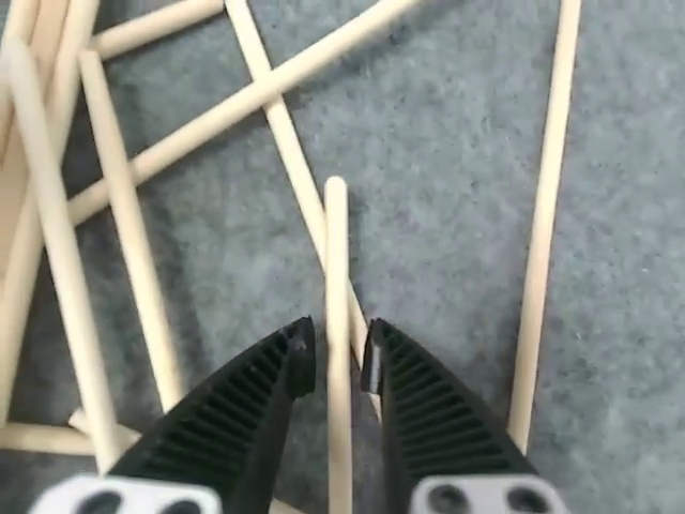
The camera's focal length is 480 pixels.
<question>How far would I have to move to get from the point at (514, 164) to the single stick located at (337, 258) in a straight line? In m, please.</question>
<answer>roughly 0.070 meters</answer>
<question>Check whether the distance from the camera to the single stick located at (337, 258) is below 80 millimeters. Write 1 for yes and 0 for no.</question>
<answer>0</answer>
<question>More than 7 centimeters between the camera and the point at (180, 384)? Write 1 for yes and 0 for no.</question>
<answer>1</answer>
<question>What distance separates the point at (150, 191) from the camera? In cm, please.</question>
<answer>roughly 13.9 centimeters</answer>
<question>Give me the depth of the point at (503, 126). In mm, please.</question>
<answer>roughly 162 millimeters</answer>
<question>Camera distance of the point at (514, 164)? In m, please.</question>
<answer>roughly 0.161 meters</answer>
